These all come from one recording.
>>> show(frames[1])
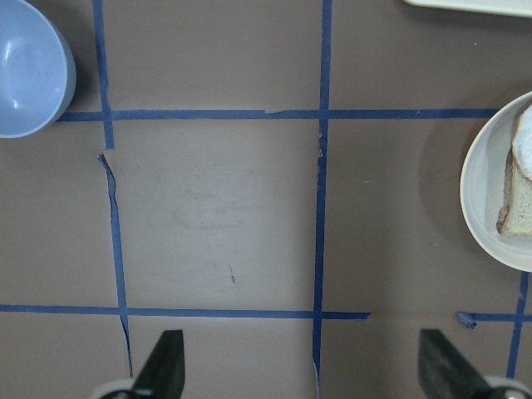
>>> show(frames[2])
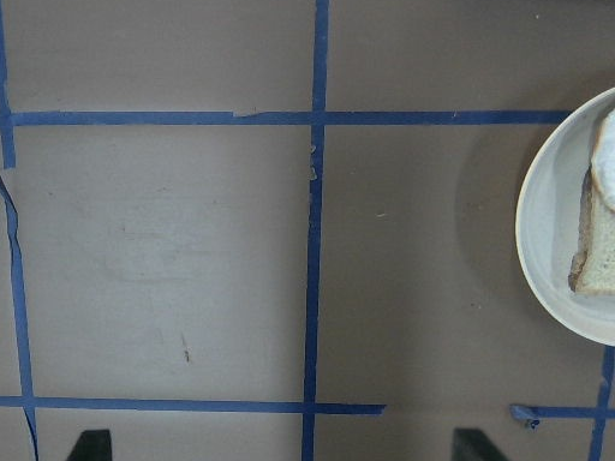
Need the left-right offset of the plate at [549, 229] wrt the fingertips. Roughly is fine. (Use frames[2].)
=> Right by 23 centimetres.
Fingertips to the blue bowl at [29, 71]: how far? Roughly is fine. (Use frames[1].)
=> About 42 centimetres.
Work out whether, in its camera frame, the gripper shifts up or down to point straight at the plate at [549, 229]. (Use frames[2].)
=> Up.
